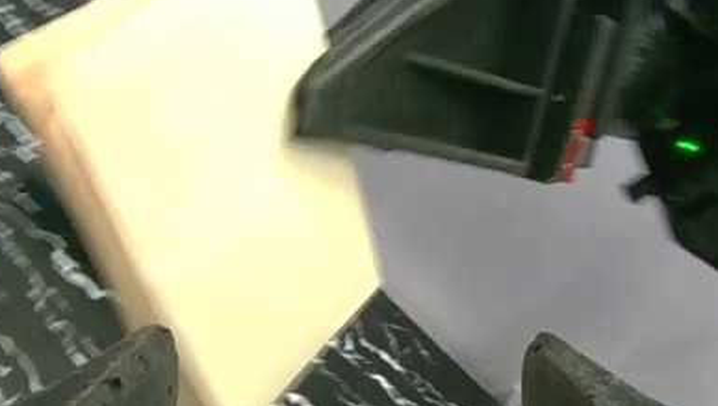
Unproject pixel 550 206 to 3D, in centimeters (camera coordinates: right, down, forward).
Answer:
(19.9, 0.5, 83.5)

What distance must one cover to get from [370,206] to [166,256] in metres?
0.741

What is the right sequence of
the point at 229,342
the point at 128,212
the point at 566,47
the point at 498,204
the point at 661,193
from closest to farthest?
1. the point at 128,212
2. the point at 229,342
3. the point at 566,47
4. the point at 661,193
5. the point at 498,204

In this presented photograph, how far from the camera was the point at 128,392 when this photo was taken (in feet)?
0.375

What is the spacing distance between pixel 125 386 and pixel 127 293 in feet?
0.178

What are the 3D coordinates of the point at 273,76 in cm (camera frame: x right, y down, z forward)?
(-1.9, -2.9, 18.5)

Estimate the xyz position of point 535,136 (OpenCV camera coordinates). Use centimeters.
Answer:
(5.2, -1.9, 23.7)

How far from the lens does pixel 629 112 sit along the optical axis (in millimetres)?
300

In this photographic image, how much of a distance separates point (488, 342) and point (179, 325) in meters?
0.795

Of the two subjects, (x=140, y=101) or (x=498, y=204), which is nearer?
(x=140, y=101)

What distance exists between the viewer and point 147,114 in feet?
0.520

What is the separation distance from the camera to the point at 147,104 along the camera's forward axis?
0.158m

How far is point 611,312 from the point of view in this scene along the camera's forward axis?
0.860m

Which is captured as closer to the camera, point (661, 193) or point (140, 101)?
point (140, 101)

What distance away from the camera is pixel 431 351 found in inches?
34.80

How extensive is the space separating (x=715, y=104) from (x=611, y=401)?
0.247 meters

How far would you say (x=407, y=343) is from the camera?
33.89 inches

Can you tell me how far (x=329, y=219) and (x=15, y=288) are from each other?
47.2 cm

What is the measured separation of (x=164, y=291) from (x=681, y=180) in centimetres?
24.3

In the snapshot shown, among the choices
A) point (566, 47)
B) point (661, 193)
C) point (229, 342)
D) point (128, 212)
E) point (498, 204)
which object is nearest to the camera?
point (128, 212)

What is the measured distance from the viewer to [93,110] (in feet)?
0.487

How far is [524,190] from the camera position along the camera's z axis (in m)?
0.837

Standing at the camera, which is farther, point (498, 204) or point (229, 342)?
point (498, 204)
